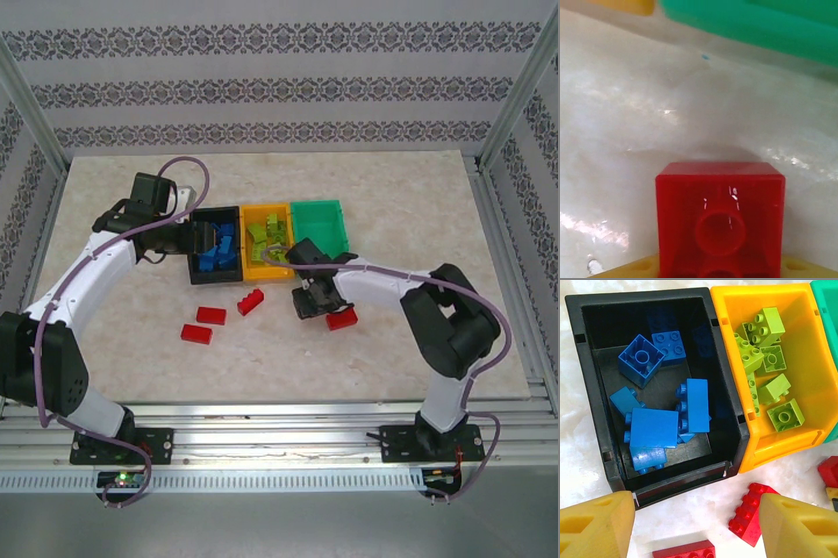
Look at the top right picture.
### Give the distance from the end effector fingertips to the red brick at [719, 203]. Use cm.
The distance separating the red brick at [719, 203] from the fingertips is 3.5 centimeters.

